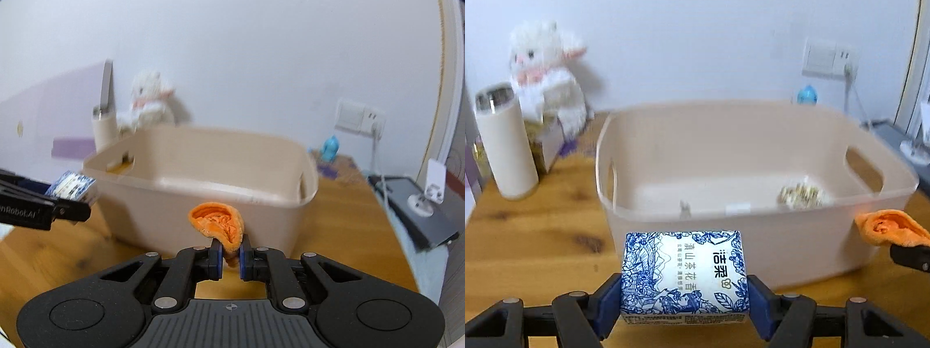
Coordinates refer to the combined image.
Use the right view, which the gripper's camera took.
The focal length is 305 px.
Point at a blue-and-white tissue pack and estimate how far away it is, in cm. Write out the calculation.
Position in the image: (683, 274)
Endpoints: (622, 279), (746, 276)
Apparent size = √((746 − 622)² + (279 − 276)²) = 124 px
Real size ≈ 5.9 cm
Depth = focal length × real size / apparent size = 305 × 5.9 / 124 = 14.5 cm
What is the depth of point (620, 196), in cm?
32.5
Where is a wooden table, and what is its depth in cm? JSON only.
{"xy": [522, 252], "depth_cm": 31.2}
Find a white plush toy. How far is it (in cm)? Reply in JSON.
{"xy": [547, 76], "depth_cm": 45.0}
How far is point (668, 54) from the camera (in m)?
0.579
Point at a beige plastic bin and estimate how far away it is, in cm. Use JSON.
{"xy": [767, 243], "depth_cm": 21.3}
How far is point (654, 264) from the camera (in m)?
0.146
